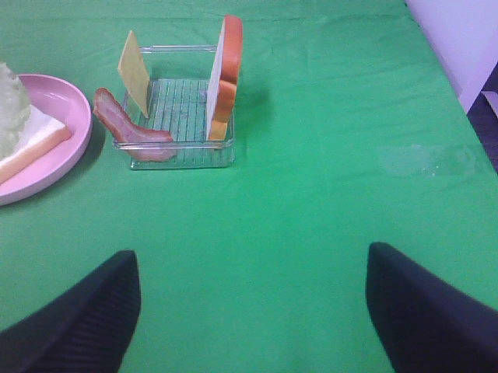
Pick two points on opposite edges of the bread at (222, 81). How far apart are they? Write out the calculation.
Physical span ≈ 13.9 cm
Endpoints: (213, 139), (234, 16)
Apparent span = sqrt((234 - 213)^2 + (139 - 16)^2) = 125 px
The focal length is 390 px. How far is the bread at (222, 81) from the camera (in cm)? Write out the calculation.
Distance from the camera = focal length * physical span / apparent span = 390 * 13.9 / 125 = 43.4 cm
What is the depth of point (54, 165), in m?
0.458
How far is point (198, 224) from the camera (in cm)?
41.4
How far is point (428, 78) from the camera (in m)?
0.581
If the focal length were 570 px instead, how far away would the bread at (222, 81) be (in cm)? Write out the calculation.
Distance from the camera = focal length * physical span / apparent span = 570 * 13.9 / 125 = 63.4 cm
